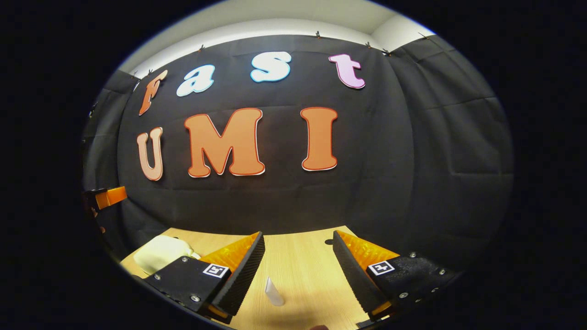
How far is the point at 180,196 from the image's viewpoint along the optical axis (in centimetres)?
57.2

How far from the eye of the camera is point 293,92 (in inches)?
22.34

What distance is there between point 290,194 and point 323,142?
0.299 m

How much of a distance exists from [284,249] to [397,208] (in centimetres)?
60.8

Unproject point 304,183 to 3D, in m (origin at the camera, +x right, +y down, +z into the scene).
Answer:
(0.045, 0.070, 0.651)

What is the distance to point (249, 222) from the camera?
25.93 inches

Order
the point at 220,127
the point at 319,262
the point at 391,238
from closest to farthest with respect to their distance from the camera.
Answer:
the point at 319,262 → the point at 220,127 → the point at 391,238

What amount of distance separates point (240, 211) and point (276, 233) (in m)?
0.235

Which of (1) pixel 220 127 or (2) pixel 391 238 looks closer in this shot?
(1) pixel 220 127

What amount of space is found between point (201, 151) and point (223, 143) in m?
0.116

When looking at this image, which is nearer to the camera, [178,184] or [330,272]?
[330,272]

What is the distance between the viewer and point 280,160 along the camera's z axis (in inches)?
24.16

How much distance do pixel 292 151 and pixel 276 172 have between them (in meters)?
0.122

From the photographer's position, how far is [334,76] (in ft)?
1.900

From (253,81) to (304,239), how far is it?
33.95 inches

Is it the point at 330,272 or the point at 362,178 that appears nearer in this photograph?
the point at 330,272

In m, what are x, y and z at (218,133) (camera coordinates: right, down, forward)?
(-0.319, -0.172, 0.547)

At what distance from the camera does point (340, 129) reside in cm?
63.1

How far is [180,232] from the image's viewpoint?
0.624m

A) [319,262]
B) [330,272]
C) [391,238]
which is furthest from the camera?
[391,238]

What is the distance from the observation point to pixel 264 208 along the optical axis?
25.62 inches

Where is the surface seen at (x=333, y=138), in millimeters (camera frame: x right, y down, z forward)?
(178, -157, 633)

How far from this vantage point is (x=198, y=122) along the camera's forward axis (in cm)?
52.0
